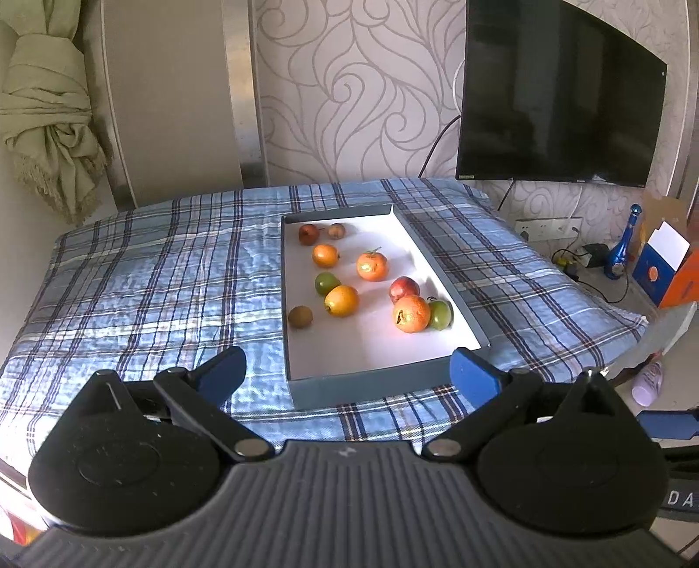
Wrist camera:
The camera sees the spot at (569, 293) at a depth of 0.366m.
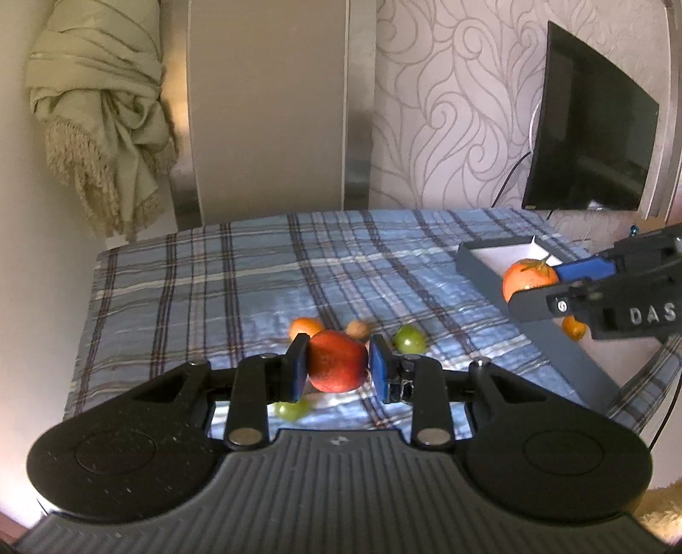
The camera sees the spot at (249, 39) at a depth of 0.438m.
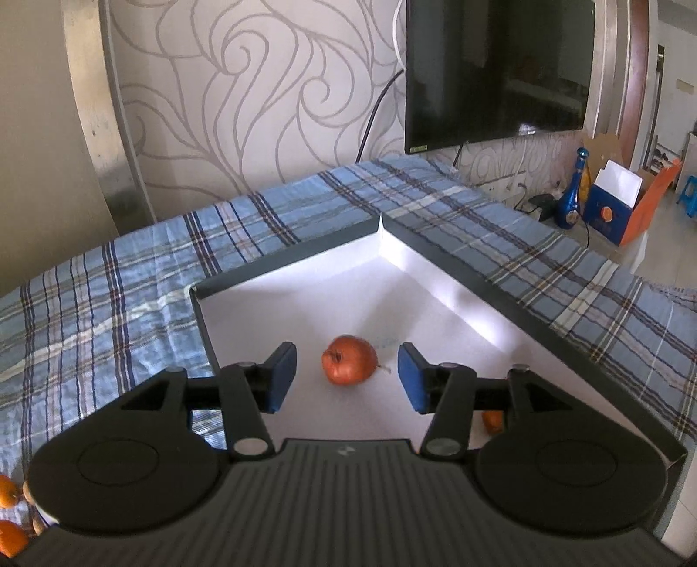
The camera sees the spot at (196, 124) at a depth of 0.427m.
